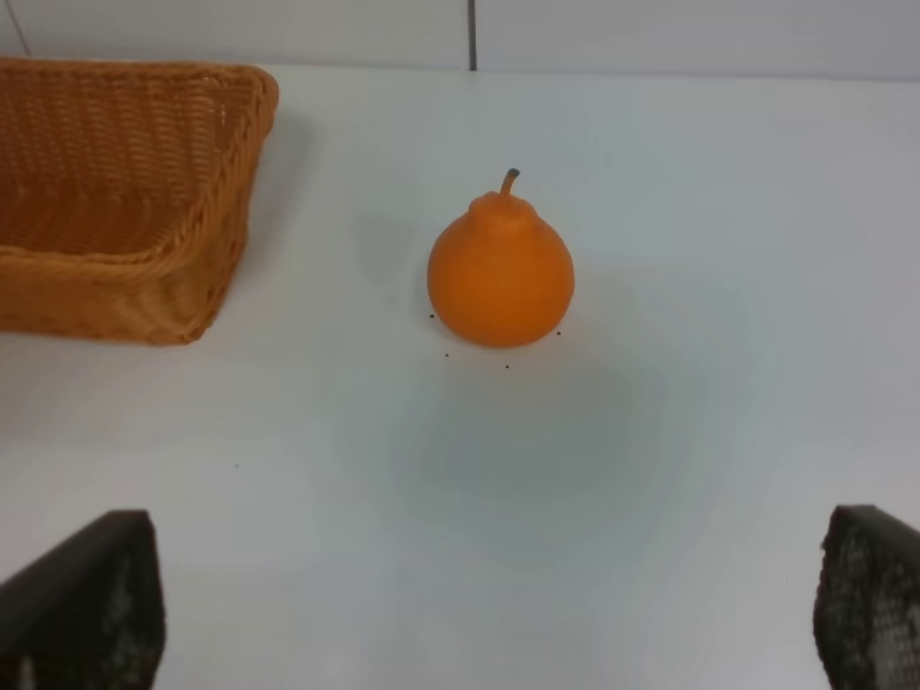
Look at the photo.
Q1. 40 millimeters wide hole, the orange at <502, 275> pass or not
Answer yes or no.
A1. No

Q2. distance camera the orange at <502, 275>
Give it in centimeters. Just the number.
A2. 46.8

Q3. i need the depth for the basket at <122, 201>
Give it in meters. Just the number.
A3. 0.610

